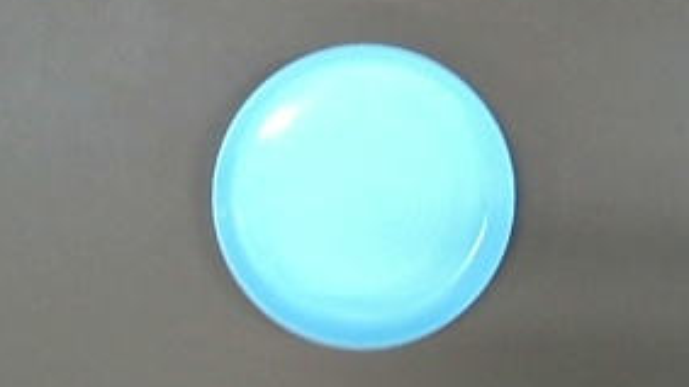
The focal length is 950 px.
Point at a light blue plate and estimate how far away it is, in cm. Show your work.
Position in the image: (361, 174)
Opposite edges: (257, 90), (470, 304)
Span in pixels = √((470 − 257)² + (304 − 90)²) = 302 px
True span ≈ 18.7 cm
Distance = focal length × true span / span in pixels = 950 × 18.7 / 302 = 58.8 cm
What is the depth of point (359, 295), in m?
0.593
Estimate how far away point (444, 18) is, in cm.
59.9
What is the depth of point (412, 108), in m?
0.591
